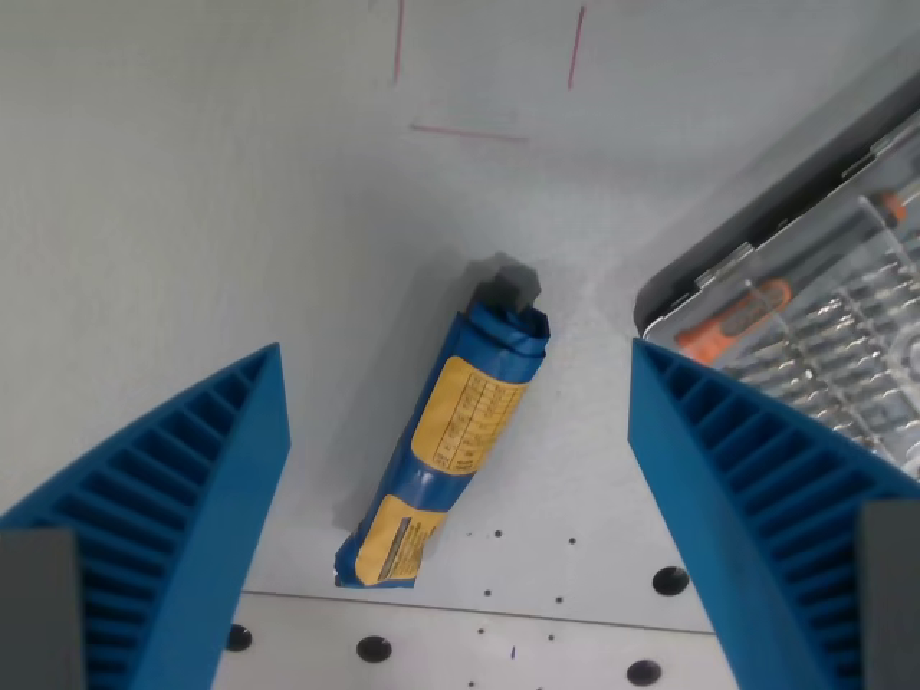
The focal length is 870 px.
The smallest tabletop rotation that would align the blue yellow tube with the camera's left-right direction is 66 deg.
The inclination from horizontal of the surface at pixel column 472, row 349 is 37 deg.
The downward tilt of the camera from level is 64 deg.
